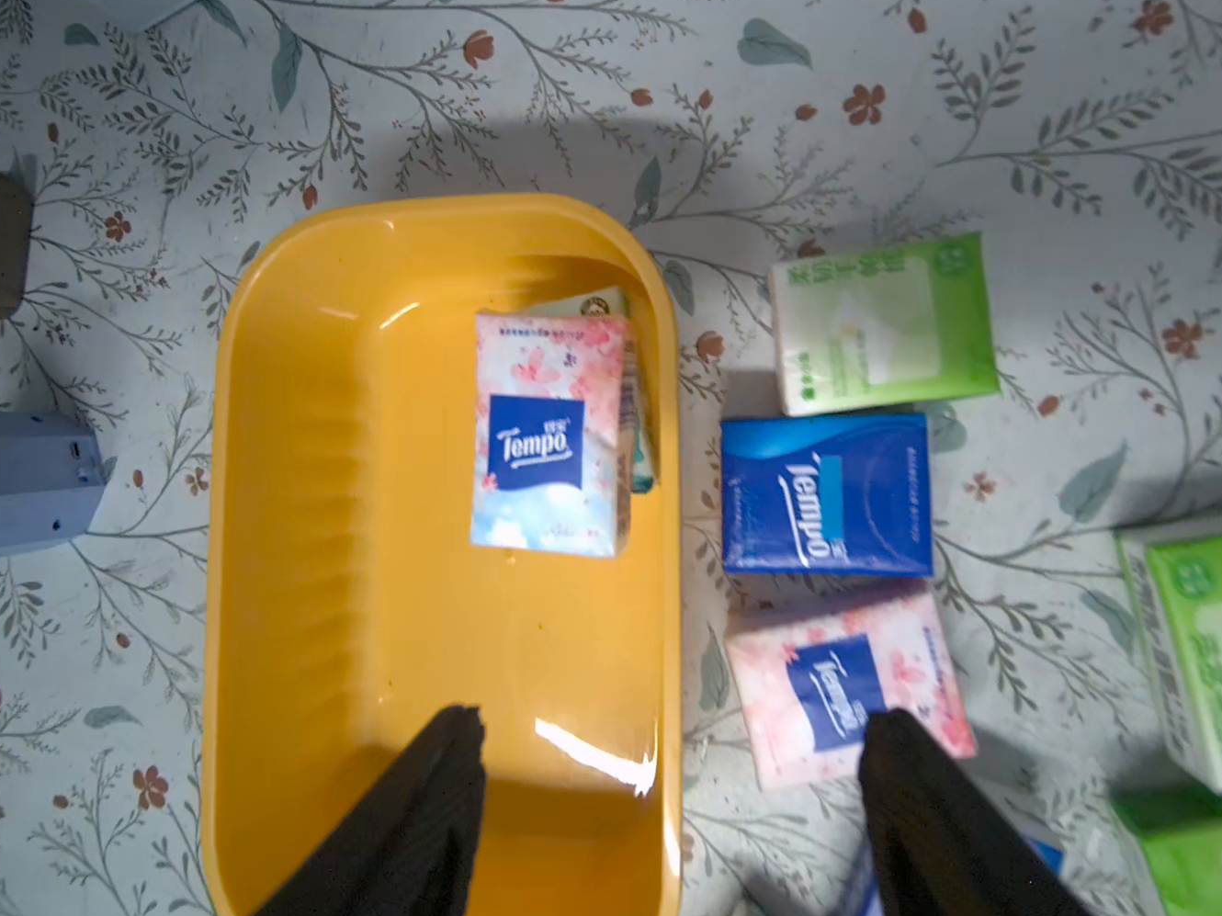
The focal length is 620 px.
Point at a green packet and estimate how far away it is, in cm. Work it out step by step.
Location: (881, 319)
Edges: (776, 341), (989, 312)
Size in the image = √((989 − 776)² + (341 − 312)²) = 215 px
True size ≈ 7.4 cm
Distance = focal length × true size / size in the image = 620 × 7.4 / 215 = 21.3 cm
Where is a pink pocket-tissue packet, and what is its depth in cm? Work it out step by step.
Location: (844, 660)
Edges: (743, 714), (951, 665)
Size in the image = √((951 − 743)² + (714 − 665)²) = 214 px
True size ≈ 7.2 cm
Distance = focal length × true size / size in the image = 620 × 7.2 / 214 = 20.9 cm
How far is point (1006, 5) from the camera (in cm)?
24.4
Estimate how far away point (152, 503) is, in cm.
29.0
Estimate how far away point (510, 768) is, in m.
0.257
